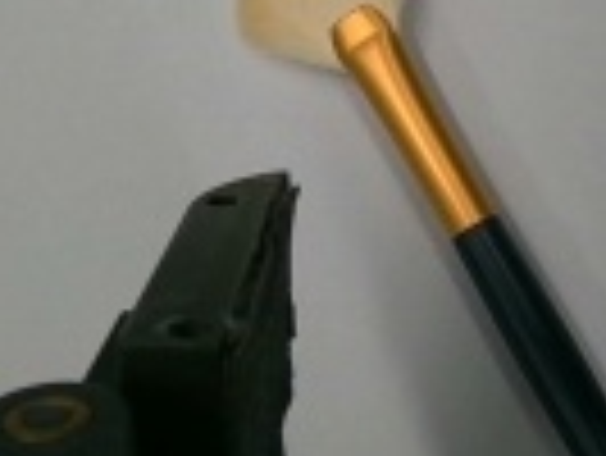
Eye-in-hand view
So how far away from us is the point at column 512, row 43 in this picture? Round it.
14 centimetres.
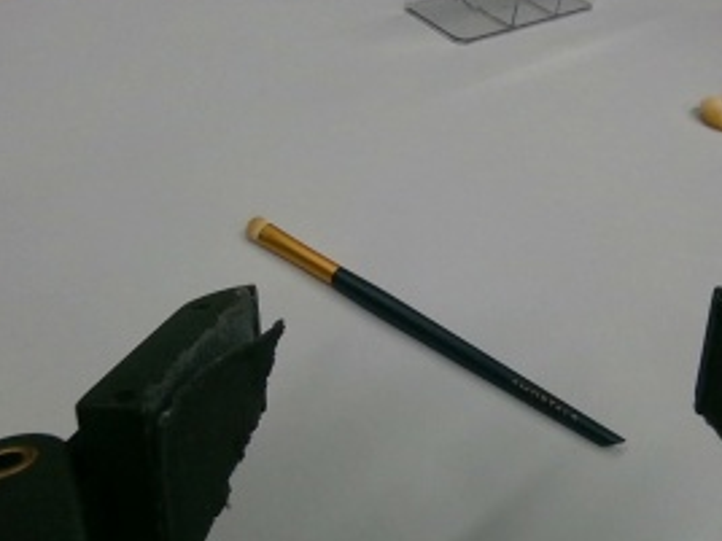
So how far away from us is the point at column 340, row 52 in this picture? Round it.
33 centimetres.
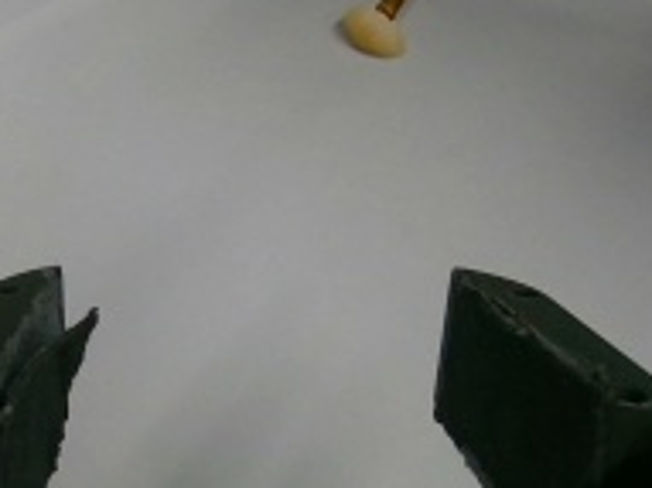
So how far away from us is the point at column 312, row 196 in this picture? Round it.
25 centimetres.
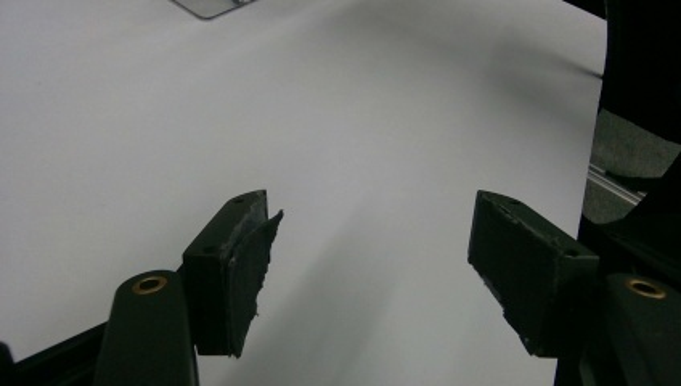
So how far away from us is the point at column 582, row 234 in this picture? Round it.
38 centimetres.
